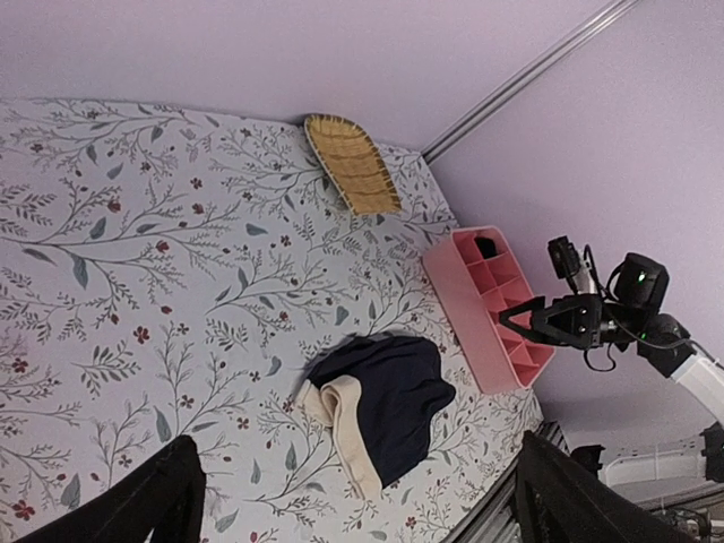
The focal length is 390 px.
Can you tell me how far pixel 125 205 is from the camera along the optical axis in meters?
0.378

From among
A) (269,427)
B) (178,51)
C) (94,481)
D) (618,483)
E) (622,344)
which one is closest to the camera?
(94,481)

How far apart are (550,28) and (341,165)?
52.6cm

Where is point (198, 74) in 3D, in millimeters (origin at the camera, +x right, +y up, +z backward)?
(-221, 265, -457)

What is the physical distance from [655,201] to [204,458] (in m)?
0.852

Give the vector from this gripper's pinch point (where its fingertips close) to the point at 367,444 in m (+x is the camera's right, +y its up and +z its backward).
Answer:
(0.010, -0.167, -0.348)

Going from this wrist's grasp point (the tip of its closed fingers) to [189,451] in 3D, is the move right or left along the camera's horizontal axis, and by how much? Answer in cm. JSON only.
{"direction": "left", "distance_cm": 4.5}

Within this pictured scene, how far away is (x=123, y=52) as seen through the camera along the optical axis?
364 millimetres

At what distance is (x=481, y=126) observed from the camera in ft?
2.824

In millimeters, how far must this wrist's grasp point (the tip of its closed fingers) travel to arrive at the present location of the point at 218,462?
302

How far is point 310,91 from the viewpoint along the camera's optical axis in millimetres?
590

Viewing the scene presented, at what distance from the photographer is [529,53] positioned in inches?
27.20

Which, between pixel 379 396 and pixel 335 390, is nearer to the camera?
pixel 335 390

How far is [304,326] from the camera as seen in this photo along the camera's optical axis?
0.469 meters

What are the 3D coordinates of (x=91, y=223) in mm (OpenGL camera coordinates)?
(-285, 46, -342)

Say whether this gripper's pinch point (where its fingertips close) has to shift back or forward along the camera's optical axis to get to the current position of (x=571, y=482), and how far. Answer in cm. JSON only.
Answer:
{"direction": "back", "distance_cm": 2.8}

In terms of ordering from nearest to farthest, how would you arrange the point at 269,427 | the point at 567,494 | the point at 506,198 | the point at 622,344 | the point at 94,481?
the point at 567,494, the point at 94,481, the point at 269,427, the point at 622,344, the point at 506,198

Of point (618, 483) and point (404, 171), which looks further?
point (404, 171)

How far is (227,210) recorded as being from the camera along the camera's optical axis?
0.472 meters

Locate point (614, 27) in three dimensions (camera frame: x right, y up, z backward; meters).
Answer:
(0.556, 0.517, -0.597)

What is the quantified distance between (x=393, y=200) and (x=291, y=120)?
23.1 cm

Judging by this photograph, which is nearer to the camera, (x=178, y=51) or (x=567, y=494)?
(x=567, y=494)

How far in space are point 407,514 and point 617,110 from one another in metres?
0.827

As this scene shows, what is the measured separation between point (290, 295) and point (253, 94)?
1.047ft

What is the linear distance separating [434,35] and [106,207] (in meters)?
0.557

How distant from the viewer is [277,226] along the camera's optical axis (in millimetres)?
515

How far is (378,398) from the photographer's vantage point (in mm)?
477
